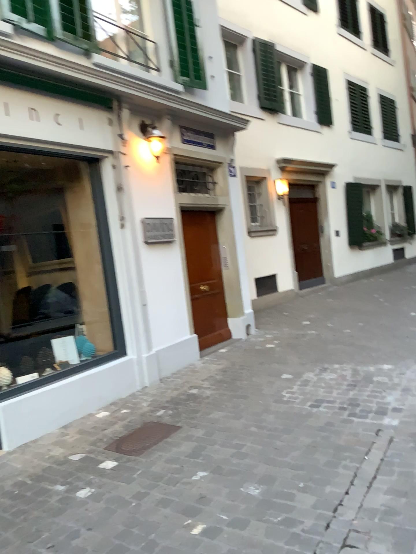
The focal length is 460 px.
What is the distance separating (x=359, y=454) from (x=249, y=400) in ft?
4.15

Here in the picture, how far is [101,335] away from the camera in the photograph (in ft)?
15.8

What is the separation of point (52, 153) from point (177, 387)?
255cm

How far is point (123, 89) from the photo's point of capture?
441 centimetres

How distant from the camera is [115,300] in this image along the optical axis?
4.69 m

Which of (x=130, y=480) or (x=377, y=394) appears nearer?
(x=130, y=480)

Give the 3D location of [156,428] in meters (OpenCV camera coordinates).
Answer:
(-0.40, 1.23, 3.60)

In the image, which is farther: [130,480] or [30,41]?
[30,41]

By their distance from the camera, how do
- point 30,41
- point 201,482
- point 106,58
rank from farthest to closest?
point 106,58 > point 30,41 > point 201,482

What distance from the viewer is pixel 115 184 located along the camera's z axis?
15.3 feet

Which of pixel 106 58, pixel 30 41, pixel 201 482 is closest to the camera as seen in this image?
pixel 201 482

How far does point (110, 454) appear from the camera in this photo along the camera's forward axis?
325cm

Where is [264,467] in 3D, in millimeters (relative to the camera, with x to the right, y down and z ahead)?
(351, 1206, 2824)

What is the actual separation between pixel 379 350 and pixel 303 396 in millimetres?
1492

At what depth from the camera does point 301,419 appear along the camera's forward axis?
3463mm

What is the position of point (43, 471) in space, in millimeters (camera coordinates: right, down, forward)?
(-1101, 1352, 3098)

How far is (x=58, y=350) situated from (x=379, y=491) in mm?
3330

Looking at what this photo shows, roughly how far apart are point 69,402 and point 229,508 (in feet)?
6.77

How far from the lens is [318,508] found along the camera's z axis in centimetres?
235

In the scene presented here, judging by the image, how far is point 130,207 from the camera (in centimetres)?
479

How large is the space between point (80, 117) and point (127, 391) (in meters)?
2.67

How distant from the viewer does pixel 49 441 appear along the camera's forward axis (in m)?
3.60
